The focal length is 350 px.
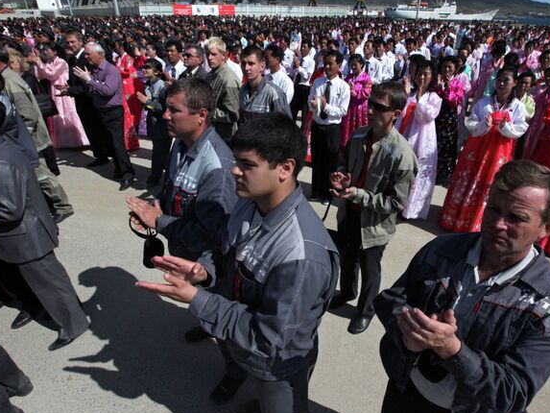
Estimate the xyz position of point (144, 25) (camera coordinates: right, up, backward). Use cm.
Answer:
(-771, 1079, -2132)

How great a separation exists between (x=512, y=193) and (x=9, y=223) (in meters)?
2.88

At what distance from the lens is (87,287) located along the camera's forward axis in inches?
141

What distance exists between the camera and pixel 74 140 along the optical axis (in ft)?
23.2

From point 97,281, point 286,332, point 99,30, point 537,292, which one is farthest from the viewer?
point 99,30

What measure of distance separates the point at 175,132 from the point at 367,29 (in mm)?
23721

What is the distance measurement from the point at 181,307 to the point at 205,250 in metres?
1.35

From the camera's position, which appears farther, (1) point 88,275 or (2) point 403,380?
(1) point 88,275

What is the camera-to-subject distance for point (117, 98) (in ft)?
17.3

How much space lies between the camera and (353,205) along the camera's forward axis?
9.20ft

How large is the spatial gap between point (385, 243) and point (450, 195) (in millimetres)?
2180

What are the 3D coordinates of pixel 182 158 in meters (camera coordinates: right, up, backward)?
(-0.58, 0.30, -2.28)

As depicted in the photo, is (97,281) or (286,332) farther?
(97,281)

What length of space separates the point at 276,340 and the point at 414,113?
3753mm

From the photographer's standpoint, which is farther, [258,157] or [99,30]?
[99,30]

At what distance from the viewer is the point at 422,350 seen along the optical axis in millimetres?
1336

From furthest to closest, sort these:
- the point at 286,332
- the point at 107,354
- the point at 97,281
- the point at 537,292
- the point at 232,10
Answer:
the point at 232,10 > the point at 97,281 > the point at 107,354 > the point at 286,332 > the point at 537,292

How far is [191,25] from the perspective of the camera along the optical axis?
24.3 meters

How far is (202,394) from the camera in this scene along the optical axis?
2.55m

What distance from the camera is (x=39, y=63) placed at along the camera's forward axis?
20.3 ft

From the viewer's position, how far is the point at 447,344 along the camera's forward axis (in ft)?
3.70

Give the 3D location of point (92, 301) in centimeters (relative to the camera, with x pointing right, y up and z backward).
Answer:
(-166, -86, -341)

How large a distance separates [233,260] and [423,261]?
0.88 m
